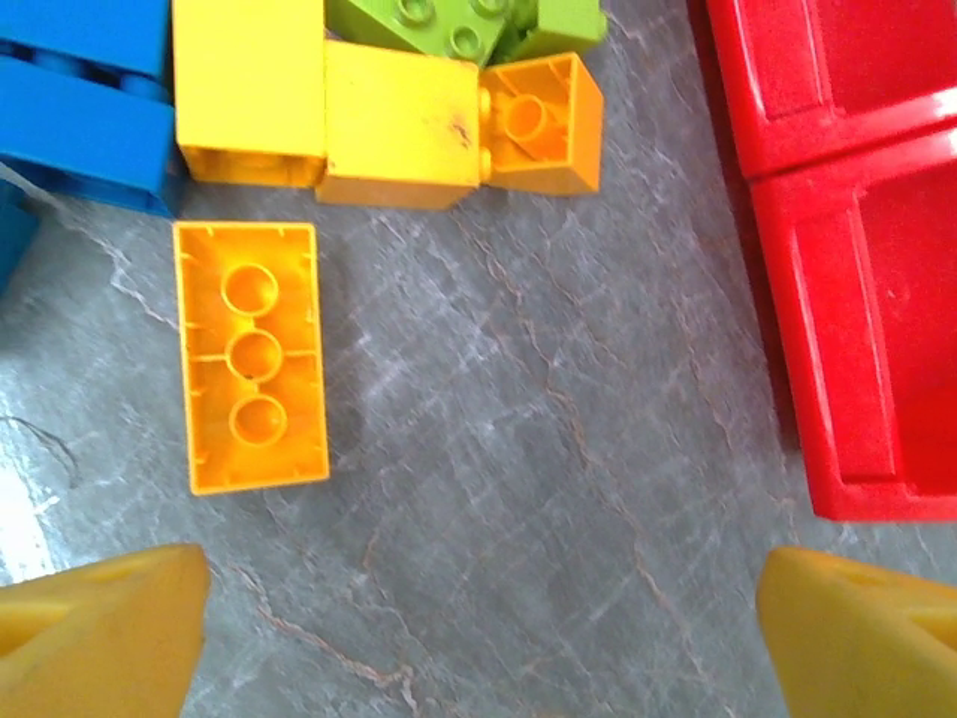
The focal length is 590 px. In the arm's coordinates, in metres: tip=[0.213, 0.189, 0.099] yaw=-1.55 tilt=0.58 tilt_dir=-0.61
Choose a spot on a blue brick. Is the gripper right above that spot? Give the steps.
Blue brick: at (81, 138)
Going straight down, the gripper lands at: (382, 474)
Error right in the image ≈ -0.068 m
Error up in the image ≈ 0.080 m
Image right, in the arm's axes = (cos(yaw), sin(yaw)) = (cos(-1.55), sin(-1.55)) = (0.021, -1.000)
Image up, in the arm's axes = (-sin(yaw), cos(yaw)) = (1.000, 0.021)
Move = error right × image right + error up × image up = -0.068 × (0.021, -1.000) + 0.080 × (1.000, 0.021) = (0.079, 0.070) m
Goal = tip + move = (0.213, 0.189) + (0.079, 0.070) = (0.292, 0.259) m
Length of the move = √(0.079² + 0.070²) = 0.106 m
Lined up (within 0.02 m)? 0.106 ≥ 0.02, so no
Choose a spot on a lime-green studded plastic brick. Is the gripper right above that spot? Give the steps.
Lime-green studded plastic brick: at (450, 29)
Going straight down, the gripper lands at: (382, 474)
Error right in the image ≈ 0.015 m
Error up in the image ≈ 0.125 m
Image right, in the arm's axes = (cos(yaw), sin(yaw)) = (cos(-1.55), sin(-1.55)) = (0.021, -1.000)
Image up, in the arm's axes = (-sin(yaw), cos(yaw)) = (1.000, 0.021)
Move = error right × image right + error up × image up = 0.015 × (0.021, -1.000) + 0.125 × (1.000, 0.021) = (0.125, -0.012) m
Goal = tip + move = (0.213, 0.189) + (0.125, -0.012) = (0.338, 0.177) m
Length of the move = √(0.125² + (-0.012)²) = 0.126 m
Lined up (within 0.02 m)? 0.126 ≥ 0.02, so no
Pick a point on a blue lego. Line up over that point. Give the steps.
Blue lego: at (18, 225)
Going straight down, the gripper lands at: (382, 474)
Error right in the image ≈ -0.087 m
Error up in the image ≈ 0.066 m
Image right, in the arm's axes = (cos(yaw), sin(yaw)) = (cos(-1.55), sin(-1.55)) = (0.021, -1.000)
Image up, in the arm's axes = (-sin(yaw), cos(yaw)) = (1.000, 0.021)
Move = error right × image right + error up × image up = -0.087 × (0.021, -1.000) + 0.066 × (1.000, 0.021) = (0.064, 0.088) m
Goal = tip + move = (0.213, 0.189) + (0.064, 0.088) = (0.277, 0.277) m
Length of the move = √(0.064² + 0.088²) = 0.109 m
Lined up before the move (within 0.02 m)? 0.109 ≥ 0.02, so no
